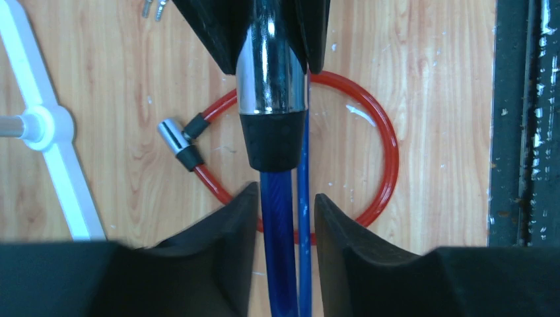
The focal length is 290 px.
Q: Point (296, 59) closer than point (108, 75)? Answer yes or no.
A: Yes.
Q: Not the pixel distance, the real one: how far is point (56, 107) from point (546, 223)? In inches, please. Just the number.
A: 20.9
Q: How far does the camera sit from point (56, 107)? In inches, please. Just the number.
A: 13.8
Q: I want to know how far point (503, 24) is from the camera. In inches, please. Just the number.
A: 9.5
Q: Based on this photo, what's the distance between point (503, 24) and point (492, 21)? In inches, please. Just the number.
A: 0.4
